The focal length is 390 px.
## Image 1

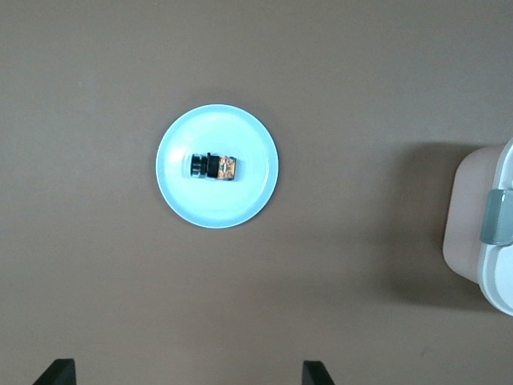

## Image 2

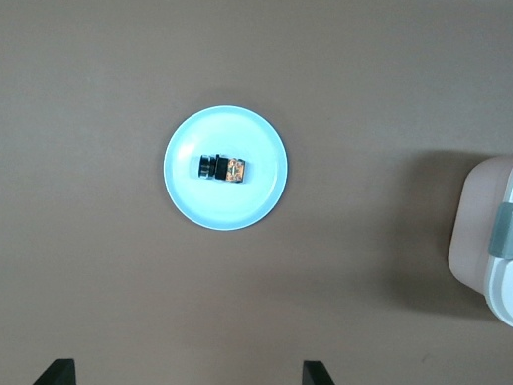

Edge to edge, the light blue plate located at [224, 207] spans 7.3 inches.
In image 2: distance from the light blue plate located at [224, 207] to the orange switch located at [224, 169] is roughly 2.6 inches
